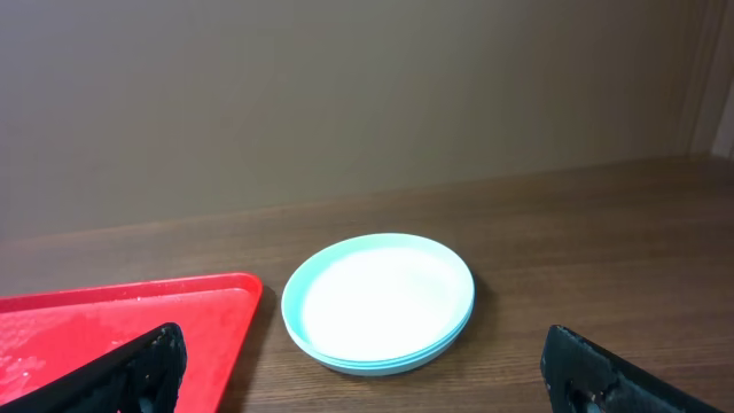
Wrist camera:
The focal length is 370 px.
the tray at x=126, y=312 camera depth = 16.6 in.
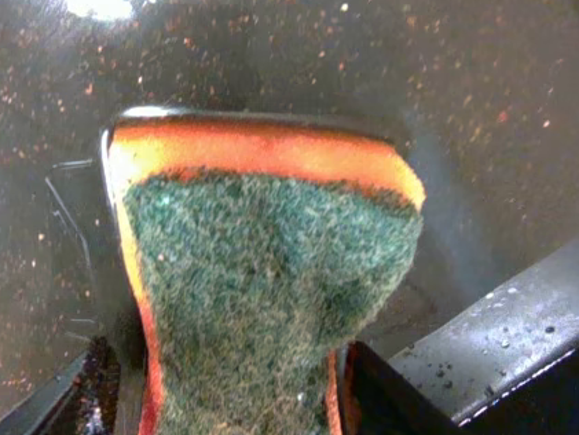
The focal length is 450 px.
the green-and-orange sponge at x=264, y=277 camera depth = 3.2 in.
